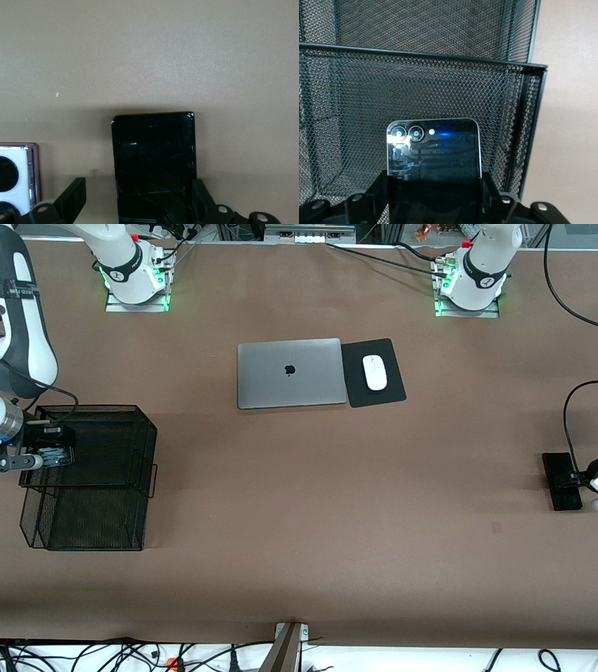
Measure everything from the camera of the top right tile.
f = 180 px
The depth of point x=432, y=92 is 0.279 m.
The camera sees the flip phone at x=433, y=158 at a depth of 0.145 m.
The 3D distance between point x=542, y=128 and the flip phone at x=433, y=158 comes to 0.221 m.
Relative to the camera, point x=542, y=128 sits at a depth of 0.293 m.
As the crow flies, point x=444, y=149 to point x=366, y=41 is 0.219 m.
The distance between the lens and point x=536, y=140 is 0.297 m.
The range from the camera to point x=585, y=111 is 0.285 m.
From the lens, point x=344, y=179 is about 0.299 m away.
